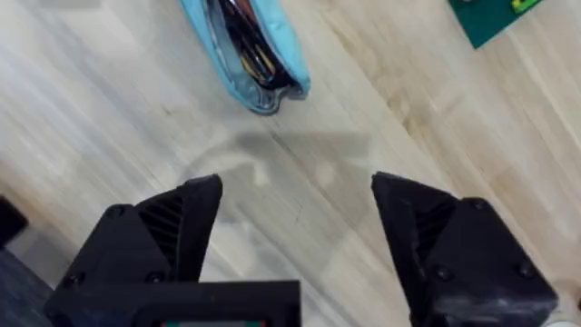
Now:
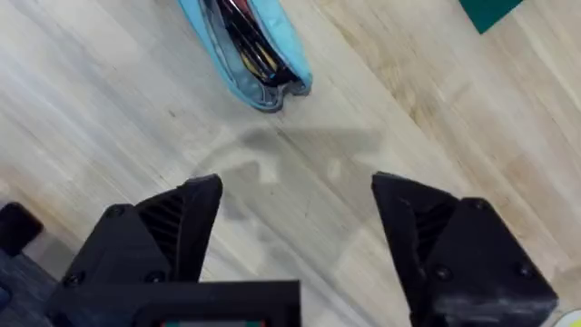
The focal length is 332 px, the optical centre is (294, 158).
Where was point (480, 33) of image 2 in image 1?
[475, 48]
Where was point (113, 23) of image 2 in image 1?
[112, 18]
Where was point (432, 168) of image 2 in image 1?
[423, 178]
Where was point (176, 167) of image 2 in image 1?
[168, 166]
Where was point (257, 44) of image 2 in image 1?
[257, 46]
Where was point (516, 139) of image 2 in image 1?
[504, 153]
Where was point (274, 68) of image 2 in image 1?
[273, 71]
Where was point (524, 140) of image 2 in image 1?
[512, 154]
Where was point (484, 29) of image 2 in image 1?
[479, 44]
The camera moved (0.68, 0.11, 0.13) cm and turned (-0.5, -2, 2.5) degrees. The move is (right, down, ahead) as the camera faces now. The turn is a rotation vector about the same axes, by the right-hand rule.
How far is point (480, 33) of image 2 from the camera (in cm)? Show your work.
Match in image 1: (475, 48)
Lens distortion: small
With the camera's turn undone = (475, 48) rotated by (0.5, 2, -2.5) degrees = (486, 34)
Parallax in x = 486 - 480 = 6 px, too small to triangulate
Estimated depth: about 41.6 cm
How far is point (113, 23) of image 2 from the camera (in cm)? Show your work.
Match in image 1: (112, 18)
Lens distortion: small
With the camera's turn undone = (112, 18) rotated by (0.5, 2, -2.5) degrees = (120, 25)
Parallax in x = 120 - 113 = 7 px, too small to triangulate
Estimated depth: about 36.9 cm
